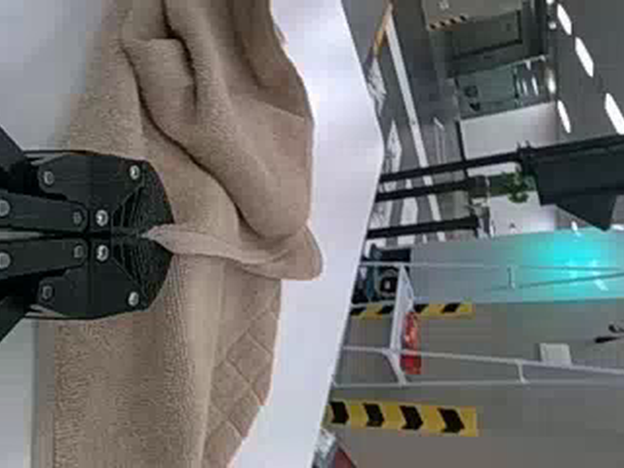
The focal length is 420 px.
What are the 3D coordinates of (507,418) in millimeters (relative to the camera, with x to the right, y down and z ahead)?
(876, 825, 1872)

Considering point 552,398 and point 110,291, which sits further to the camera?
point 552,398

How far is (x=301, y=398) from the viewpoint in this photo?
17.05 inches

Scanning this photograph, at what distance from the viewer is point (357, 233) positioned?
64.6cm

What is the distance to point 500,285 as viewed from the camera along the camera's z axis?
2.379 m

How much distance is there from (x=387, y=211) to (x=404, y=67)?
7.312 feet

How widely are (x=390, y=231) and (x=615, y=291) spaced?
117.4 centimetres

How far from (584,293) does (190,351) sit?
245.5 cm

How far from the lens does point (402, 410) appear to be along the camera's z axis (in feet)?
6.821

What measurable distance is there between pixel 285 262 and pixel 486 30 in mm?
8215

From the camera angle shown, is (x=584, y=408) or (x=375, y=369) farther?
(x=375, y=369)

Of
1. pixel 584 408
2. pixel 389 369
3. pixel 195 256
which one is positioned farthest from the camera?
pixel 389 369

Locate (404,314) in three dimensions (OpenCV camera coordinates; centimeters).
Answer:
(48.1, 42.1, 219.6)

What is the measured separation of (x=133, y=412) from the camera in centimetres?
23.6

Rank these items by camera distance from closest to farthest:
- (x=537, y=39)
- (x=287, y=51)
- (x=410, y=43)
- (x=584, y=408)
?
(x=287, y=51), (x=584, y=408), (x=410, y=43), (x=537, y=39)

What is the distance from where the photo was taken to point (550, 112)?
8005 millimetres

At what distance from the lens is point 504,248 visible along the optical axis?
2.611m

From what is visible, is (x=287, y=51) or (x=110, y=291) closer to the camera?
(x=110, y=291)

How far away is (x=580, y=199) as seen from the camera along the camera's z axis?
1.934m

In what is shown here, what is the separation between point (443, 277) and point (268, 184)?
7.931 ft

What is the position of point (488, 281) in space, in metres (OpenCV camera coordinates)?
(1.017, 0.276, 2.422)

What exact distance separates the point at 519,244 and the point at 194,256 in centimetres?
268.9

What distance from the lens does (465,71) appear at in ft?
25.272
